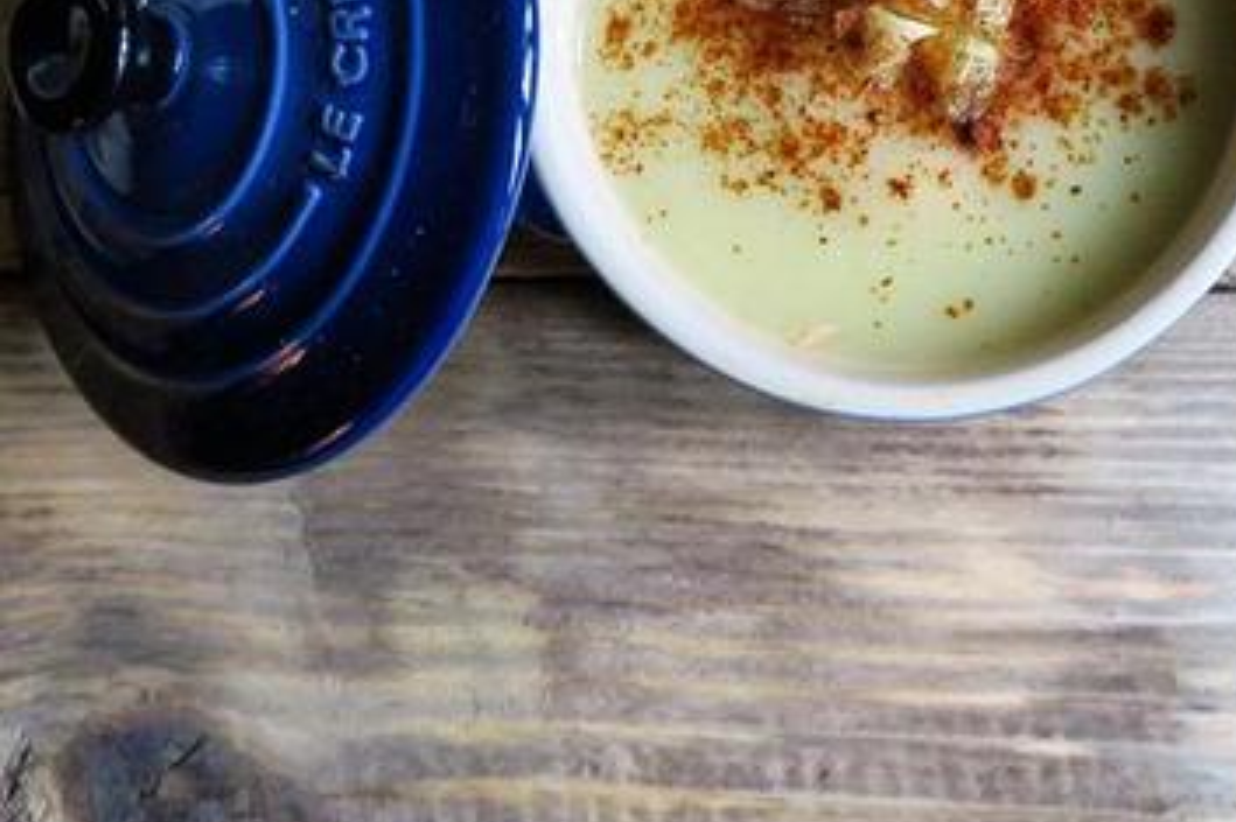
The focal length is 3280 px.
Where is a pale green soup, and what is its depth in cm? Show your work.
Pixel: (919, 190)
Edges: (589, 99), (1227, 113)
Size in the image = √((1227 - 589)² + (113 - 99)²) = 638 px
Physical size ≈ 8.3 cm
Distance from the camera = focal length × physical size / size in the image = 3280 × 8.3 / 638 = 42.7 cm
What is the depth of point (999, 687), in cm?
44.2
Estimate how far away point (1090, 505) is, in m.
0.45
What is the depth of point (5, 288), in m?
0.46
